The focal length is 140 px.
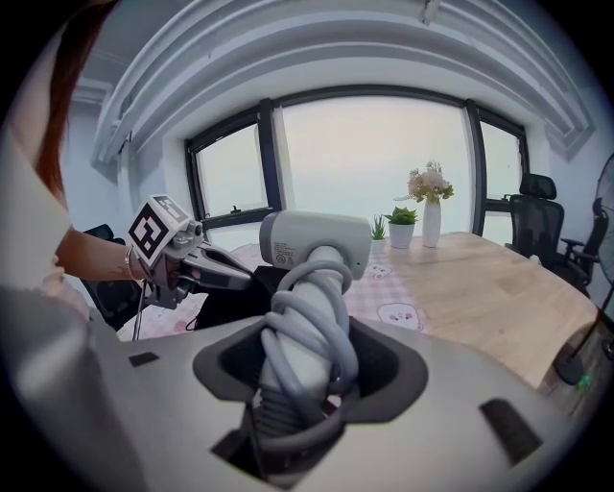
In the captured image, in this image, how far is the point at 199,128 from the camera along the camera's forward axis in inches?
35.94

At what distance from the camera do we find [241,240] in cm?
130.2

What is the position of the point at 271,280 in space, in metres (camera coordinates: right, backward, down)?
(-0.117, -0.411, 0.101)

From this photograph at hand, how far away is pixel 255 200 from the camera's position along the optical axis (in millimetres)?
1176

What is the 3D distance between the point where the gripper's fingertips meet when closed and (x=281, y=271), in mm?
363

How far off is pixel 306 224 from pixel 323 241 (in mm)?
21

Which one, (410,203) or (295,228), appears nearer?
(295,228)

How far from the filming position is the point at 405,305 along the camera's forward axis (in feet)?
0.832

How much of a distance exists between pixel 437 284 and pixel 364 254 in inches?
12.80

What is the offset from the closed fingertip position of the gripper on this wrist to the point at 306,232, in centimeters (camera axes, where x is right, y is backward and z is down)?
(0.3, -1.7, -6.5)

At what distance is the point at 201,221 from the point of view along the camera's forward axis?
4.160 feet

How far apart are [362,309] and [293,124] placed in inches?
49.99

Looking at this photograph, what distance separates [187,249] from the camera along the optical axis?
0.166 metres

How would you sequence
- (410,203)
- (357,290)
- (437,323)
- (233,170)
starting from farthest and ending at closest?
(233,170)
(410,203)
(357,290)
(437,323)

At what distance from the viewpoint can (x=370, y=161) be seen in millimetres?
932

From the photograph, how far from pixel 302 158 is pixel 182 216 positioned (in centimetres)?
104.6

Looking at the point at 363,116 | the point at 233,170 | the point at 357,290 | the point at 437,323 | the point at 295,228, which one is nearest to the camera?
the point at 295,228

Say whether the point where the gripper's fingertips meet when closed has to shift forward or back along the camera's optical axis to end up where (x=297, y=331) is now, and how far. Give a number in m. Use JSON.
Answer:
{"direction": "back", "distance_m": 0.039}

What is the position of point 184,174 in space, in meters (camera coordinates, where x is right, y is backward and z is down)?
(-1.246, -1.077, -0.704)

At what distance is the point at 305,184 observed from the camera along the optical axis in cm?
107.5

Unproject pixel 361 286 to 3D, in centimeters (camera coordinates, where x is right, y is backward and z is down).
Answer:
(12.3, -33.8, 10.1)

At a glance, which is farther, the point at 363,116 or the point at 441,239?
the point at 363,116

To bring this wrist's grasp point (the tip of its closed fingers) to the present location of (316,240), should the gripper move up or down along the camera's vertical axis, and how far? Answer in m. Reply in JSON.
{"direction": "up", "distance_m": 0.057}

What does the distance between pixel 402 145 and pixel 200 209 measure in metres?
1.884

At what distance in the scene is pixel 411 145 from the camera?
83.0 centimetres

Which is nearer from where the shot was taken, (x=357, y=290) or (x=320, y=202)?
(x=357, y=290)

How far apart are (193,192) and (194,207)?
146mm
